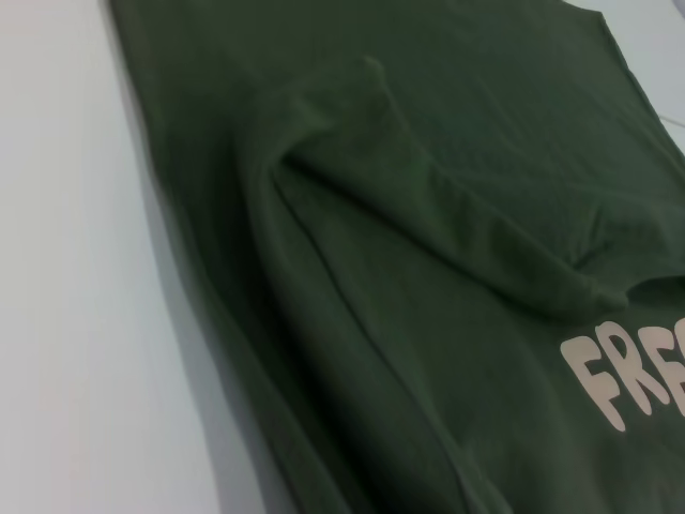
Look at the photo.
**As seen in the photo, which lies farther from the camera: the spot at (72, 47) or the spot at (619, 494)?
Options: the spot at (619, 494) | the spot at (72, 47)**
the spot at (619, 494)

**What is the distance between the camera and the spot at (218, 181)?
Options: 24 centimeters | 13 centimeters | 7 centimeters**
24 centimeters

**what's the real distance the spot at (396, 82) to the spot at (69, 170)
Options: 12 centimeters | 20 centimeters | 7 centimeters | 4 centimeters**
20 centimeters

**the camera and the spot at (657, 459) less than 40 centimeters apart?
Options: Yes | No**
Yes

**How far is the spot at (72, 47) from the spot at (218, 181)?
Options: 7 centimeters | 15 centimeters | 5 centimeters | 10 centimeters**
7 centimeters

